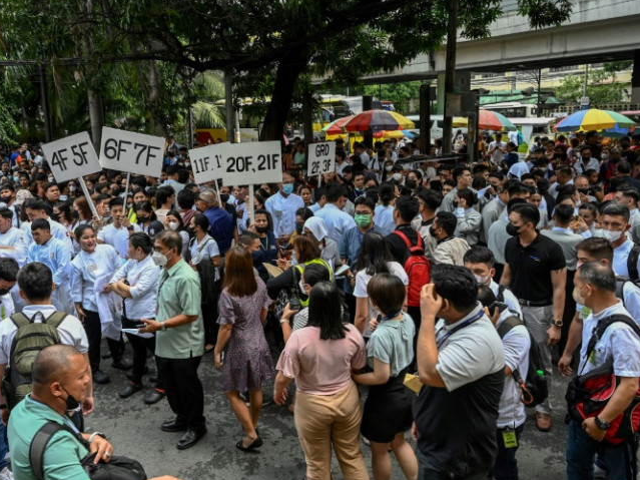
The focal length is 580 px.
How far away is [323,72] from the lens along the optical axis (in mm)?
13280

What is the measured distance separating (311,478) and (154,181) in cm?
889

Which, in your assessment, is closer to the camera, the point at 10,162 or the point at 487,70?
the point at 10,162

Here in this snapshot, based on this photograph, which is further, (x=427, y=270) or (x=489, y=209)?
(x=489, y=209)

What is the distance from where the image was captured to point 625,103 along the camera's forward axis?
134 ft

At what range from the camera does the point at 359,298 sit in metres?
4.83

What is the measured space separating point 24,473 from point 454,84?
525 inches

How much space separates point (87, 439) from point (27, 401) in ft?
1.10

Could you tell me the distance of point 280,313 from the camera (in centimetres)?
528

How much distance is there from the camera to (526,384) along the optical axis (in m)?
3.84

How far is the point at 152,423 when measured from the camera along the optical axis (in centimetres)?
540

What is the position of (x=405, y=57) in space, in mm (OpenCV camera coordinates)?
(2067, -4432, 14045)

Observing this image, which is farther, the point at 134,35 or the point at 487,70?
the point at 487,70

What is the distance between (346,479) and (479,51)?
2283 centimetres

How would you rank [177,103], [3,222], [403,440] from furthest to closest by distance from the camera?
1. [177,103]
2. [3,222]
3. [403,440]

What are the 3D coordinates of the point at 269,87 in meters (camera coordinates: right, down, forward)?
(-1.27, -3.85, 14.54)

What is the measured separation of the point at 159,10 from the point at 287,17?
6.99 ft

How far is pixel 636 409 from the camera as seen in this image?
11.1 ft

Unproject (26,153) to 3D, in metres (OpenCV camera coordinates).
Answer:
(-10.86, -3.19, 21.06)

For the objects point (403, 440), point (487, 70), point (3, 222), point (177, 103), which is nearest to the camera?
point (403, 440)

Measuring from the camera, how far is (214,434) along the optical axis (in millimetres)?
5170

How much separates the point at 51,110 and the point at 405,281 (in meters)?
19.7

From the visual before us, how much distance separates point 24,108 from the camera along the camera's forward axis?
88.6 feet
